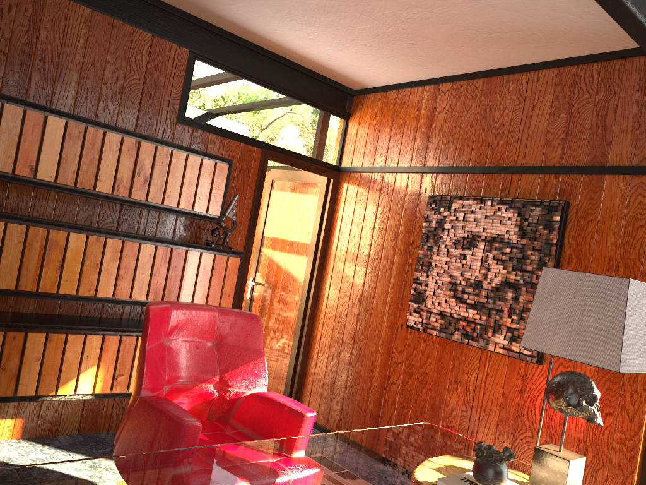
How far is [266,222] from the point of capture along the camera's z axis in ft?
15.5

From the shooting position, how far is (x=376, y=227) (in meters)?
3.99

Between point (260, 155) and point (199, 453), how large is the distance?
8.30 feet

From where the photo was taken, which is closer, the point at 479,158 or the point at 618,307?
the point at 618,307

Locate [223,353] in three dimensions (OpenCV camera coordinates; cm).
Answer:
(-45, 50, 252)

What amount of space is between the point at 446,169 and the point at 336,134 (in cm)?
109

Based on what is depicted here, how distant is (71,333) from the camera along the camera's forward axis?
289cm

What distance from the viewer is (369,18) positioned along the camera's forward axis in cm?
303

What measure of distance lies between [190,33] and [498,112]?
1940 mm

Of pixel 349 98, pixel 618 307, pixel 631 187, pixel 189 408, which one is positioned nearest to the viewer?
pixel 618 307

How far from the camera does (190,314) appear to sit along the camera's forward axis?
8.07 feet

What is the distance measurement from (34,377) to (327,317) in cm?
207

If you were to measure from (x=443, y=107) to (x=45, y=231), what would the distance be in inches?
98.5

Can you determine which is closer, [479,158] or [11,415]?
[11,415]

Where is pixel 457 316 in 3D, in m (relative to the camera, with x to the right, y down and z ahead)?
(0.79, 0.44, 3.31)

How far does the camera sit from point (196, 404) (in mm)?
2495

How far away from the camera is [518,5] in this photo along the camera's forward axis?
2610 mm

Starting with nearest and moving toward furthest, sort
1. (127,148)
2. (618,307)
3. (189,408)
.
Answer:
1. (618,307)
2. (189,408)
3. (127,148)

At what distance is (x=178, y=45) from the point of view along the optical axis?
3410 millimetres

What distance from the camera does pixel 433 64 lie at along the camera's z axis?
3532 mm

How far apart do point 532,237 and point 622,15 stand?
1.23 meters

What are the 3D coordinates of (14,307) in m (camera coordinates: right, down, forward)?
(-1.64, 0.35, 2.96)

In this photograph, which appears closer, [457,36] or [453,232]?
[457,36]
